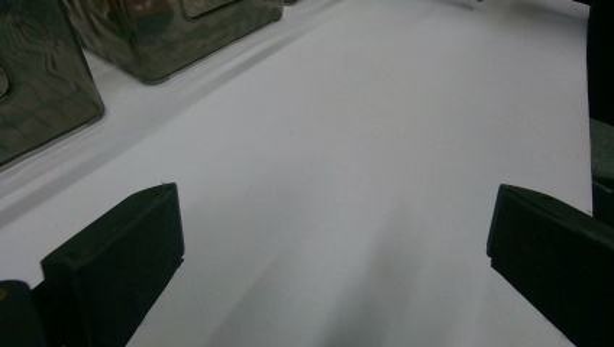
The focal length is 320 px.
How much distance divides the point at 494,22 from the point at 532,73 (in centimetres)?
10.5

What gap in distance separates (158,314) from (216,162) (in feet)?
0.264

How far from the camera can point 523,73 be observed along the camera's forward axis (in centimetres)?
28.4

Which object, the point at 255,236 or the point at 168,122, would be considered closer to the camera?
the point at 255,236

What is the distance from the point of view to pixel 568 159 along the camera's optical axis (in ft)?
0.693

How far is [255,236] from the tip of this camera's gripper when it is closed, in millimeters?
52

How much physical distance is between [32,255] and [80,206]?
0.086 feet

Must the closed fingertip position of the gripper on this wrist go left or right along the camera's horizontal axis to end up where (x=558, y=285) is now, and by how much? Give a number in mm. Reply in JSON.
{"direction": "right", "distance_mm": 43}

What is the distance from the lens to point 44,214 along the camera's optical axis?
0.140 meters

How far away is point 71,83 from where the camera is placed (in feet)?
0.517

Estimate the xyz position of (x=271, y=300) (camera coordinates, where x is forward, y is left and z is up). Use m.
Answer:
(0.128, 0.015, -0.052)

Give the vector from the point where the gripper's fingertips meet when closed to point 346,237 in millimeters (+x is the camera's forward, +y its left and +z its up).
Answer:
(38, -9, -23)

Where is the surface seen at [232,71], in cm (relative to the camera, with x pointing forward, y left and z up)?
(23.1, 5.5, 7.5)

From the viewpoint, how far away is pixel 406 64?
0.884ft

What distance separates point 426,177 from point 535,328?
0.286 feet

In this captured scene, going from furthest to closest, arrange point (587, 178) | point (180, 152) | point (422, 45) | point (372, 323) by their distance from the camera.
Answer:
point (422, 45), point (587, 178), point (180, 152), point (372, 323)

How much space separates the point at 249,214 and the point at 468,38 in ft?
0.980

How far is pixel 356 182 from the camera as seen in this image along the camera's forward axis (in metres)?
0.175

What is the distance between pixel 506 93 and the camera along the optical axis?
25.8 centimetres

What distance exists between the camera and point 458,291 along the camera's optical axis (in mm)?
140

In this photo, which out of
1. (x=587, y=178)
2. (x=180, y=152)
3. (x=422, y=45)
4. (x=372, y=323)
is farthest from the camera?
(x=422, y=45)

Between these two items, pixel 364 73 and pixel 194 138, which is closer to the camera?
pixel 194 138

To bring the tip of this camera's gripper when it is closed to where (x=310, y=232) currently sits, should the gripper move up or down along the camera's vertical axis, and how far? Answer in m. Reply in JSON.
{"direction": "down", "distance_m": 0.021}

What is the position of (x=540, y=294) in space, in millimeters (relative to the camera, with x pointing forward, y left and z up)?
(70, -52, -27)

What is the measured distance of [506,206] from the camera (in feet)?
0.251

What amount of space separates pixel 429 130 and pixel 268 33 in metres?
0.161

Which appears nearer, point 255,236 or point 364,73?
point 255,236
